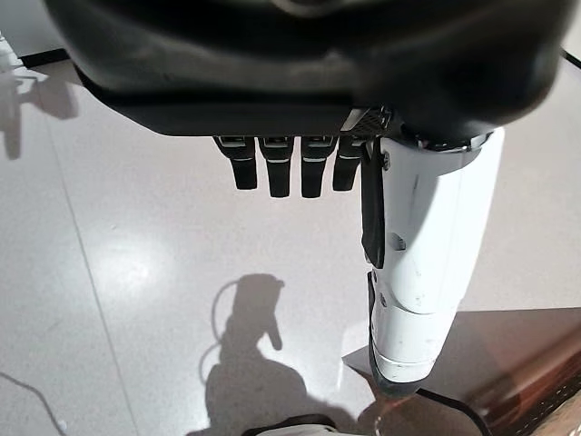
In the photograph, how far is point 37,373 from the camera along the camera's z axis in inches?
21.18

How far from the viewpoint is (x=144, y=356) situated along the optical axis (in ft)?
1.874

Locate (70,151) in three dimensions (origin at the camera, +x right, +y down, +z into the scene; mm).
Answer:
(-570, -155, 733)

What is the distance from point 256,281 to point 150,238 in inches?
10.23

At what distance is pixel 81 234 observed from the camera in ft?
2.136

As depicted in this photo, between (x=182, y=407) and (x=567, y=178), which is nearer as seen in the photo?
(x=182, y=407)

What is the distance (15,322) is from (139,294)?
225 millimetres

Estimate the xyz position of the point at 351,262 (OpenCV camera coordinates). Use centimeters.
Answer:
(12.7, 11.6, 70.1)

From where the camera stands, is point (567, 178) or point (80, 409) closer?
point (80, 409)

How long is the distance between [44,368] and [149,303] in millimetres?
203

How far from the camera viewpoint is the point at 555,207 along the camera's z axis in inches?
31.55

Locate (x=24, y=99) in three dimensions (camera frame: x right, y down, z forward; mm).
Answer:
(-736, -306, 782)

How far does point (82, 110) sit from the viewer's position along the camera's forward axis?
78.9 centimetres

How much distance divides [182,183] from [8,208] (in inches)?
14.66

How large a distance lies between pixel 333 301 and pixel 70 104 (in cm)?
86.4

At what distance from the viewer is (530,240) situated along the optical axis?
75.1 cm

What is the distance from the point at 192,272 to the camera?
648mm

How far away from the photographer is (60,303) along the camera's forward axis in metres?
0.589

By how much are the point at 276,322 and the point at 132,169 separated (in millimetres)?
513

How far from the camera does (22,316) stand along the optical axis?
57.2cm
